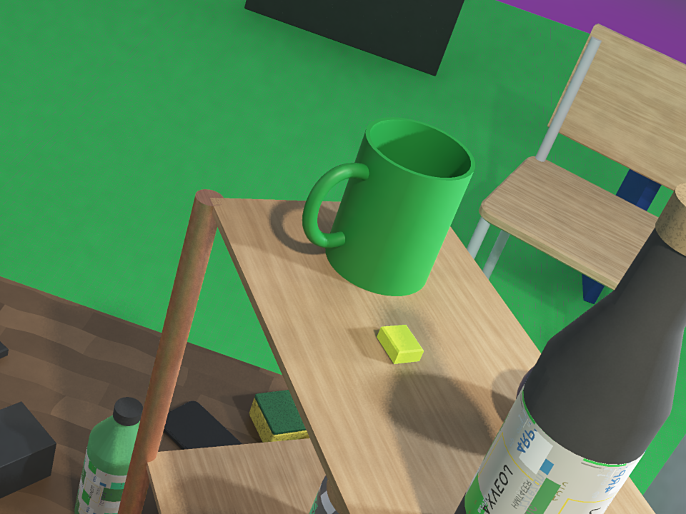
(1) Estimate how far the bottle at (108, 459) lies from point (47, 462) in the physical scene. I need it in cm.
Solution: 13.2
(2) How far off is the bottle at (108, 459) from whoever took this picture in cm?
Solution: 104.3
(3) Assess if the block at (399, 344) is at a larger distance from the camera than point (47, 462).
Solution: no
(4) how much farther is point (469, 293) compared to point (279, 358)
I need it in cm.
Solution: 11.2
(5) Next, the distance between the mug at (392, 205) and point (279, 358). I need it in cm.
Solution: 12.5
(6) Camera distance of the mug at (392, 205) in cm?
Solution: 63.2
